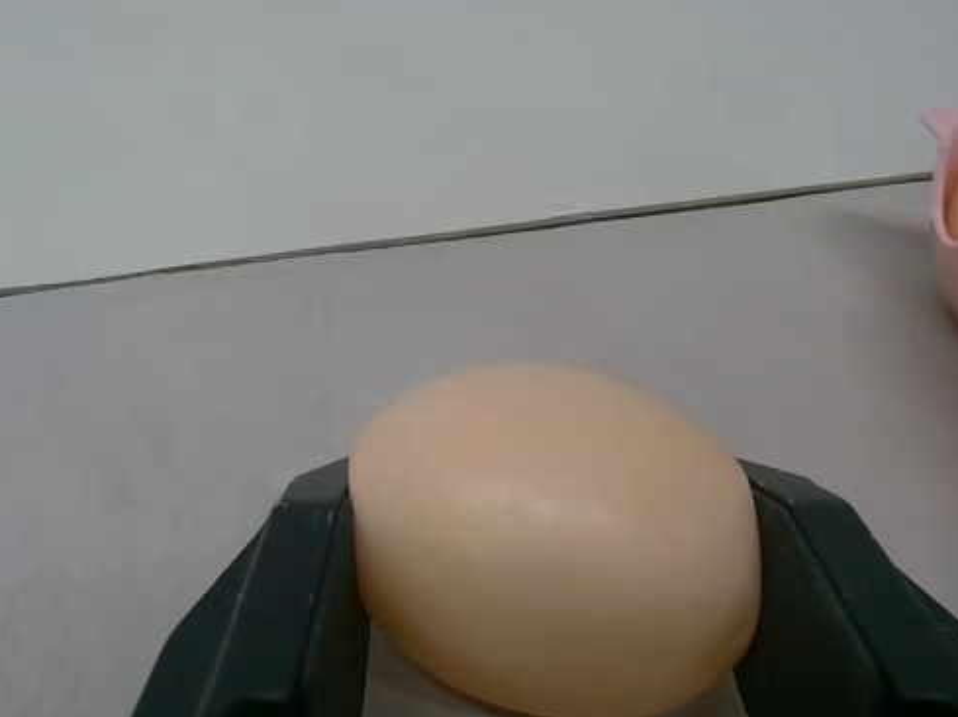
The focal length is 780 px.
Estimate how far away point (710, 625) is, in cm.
7.6
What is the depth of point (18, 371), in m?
0.117
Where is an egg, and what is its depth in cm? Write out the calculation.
Location: (555, 533)
Edge pixels: (357, 542), (759, 542)
Size in the image = 759 − 357 = 402 px
Actual size ≈ 4.2 cm
Distance from the camera = focal length × actual size / size in the image = 780 × 4.2 / 402 = 8.1 cm
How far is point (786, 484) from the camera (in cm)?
8.5
